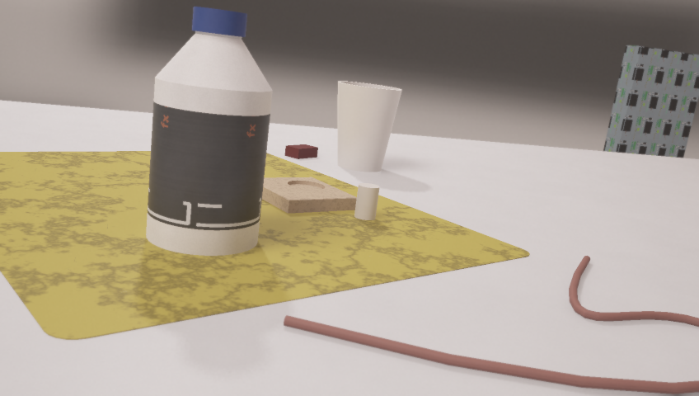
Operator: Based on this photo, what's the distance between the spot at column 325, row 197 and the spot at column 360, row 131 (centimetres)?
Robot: 18.3
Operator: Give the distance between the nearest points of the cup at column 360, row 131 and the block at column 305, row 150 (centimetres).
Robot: 3.0
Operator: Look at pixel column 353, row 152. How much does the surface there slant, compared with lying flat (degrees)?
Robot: 83
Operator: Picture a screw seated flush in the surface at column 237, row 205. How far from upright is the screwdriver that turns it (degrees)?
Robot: 90
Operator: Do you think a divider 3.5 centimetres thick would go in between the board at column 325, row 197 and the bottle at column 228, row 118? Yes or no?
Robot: yes
